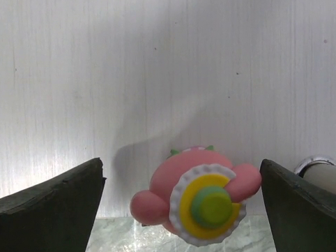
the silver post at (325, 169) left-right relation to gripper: right
